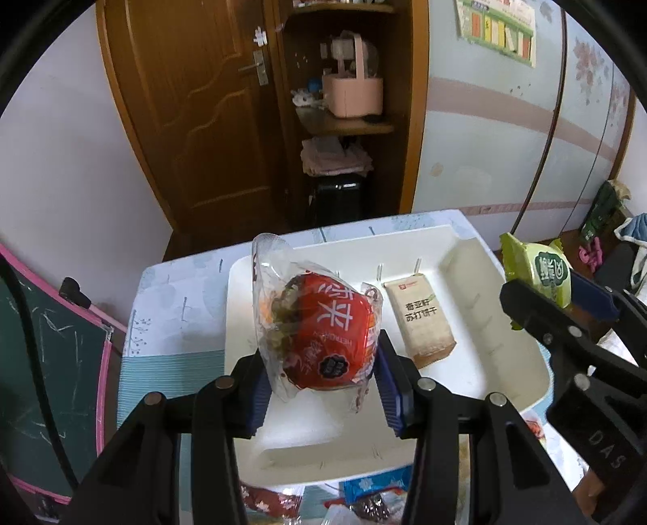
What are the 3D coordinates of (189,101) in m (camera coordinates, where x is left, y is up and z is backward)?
(0.661, 0.864, -0.890)

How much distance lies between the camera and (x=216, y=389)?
0.229 feet

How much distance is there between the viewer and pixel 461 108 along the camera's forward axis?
571 mm

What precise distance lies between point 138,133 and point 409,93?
4.372ft

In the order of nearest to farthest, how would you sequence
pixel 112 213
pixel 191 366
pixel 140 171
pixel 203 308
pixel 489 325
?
pixel 489 325, pixel 191 366, pixel 203 308, pixel 112 213, pixel 140 171

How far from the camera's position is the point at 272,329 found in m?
0.087

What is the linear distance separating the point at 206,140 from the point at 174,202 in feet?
1.554

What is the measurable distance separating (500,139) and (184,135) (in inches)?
58.20

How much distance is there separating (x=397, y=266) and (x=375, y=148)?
0.771 metres

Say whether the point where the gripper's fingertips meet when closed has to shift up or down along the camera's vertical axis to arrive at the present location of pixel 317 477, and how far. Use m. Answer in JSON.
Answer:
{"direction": "down", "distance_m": 0.124}

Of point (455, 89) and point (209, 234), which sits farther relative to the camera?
point (209, 234)

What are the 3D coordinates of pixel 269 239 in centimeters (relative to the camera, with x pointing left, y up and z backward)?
(2.2, 1.5, -10.5)

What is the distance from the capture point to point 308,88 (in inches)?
36.90

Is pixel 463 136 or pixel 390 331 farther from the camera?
pixel 463 136

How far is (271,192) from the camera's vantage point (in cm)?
142.6

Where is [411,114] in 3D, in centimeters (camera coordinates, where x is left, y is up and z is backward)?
(-25.8, 45.8, -57.3)

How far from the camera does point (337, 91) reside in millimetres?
651

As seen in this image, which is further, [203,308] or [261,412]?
[203,308]

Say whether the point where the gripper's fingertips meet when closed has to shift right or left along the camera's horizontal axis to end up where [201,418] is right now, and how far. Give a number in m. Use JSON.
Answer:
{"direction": "left", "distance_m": 0.034}

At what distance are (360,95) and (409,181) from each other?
33.9 centimetres

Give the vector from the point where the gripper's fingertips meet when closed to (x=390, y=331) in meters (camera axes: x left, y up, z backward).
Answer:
(-0.089, -0.039, -0.174)

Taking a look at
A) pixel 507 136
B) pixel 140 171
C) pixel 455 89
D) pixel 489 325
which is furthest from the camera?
pixel 140 171

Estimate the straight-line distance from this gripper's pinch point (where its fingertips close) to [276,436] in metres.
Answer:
0.182

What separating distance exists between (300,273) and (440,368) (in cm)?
25.4

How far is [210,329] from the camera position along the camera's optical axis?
1.071ft

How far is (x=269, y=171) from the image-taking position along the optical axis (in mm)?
1321

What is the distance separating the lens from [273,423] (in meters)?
0.239
